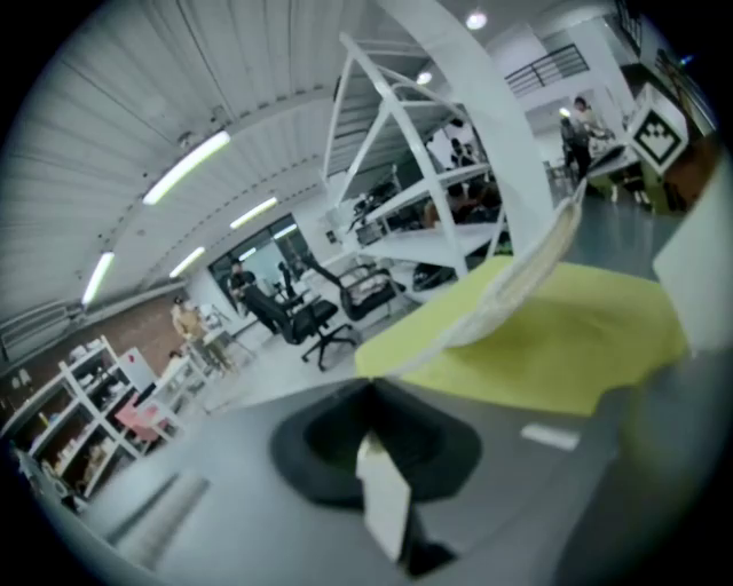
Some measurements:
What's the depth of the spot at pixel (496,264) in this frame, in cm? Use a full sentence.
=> The z-distance from the camera to the spot at pixel (496,264) is 50.2 cm.
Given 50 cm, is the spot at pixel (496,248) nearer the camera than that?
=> No
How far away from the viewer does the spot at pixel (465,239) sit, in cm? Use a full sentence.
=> The spot at pixel (465,239) has a depth from the camera of 101.0 cm.
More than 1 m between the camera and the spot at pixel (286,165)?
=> Yes
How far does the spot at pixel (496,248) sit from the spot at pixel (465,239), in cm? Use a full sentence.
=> The actual distance between the spot at pixel (465,239) and the spot at pixel (496,248) is close to 36.2 cm.
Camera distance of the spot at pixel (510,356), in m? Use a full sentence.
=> The distance between the lens and the spot at pixel (510,356) is 0.244 m.
